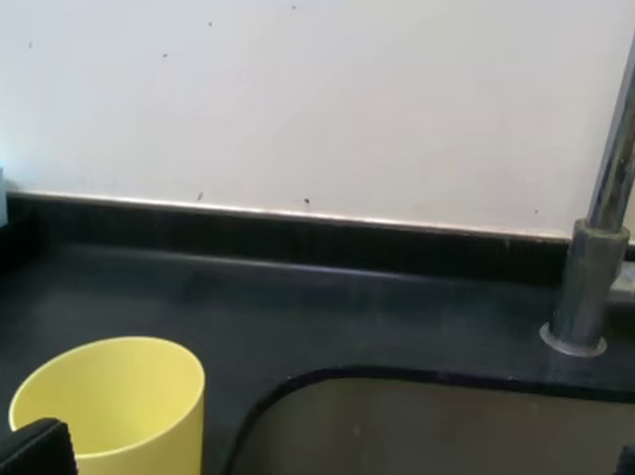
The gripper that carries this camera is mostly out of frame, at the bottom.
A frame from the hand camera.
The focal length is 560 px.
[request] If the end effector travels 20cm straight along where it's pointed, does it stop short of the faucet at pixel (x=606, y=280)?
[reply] Yes
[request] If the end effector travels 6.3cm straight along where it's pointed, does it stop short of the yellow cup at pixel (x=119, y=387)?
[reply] Yes
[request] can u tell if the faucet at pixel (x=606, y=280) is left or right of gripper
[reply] right
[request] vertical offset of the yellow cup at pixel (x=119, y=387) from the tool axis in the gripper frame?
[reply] 9.6cm down
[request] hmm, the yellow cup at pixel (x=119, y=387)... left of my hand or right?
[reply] left
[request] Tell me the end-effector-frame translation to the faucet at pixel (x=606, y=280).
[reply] 17.2cm right, 10.7cm down, 25.5cm forward
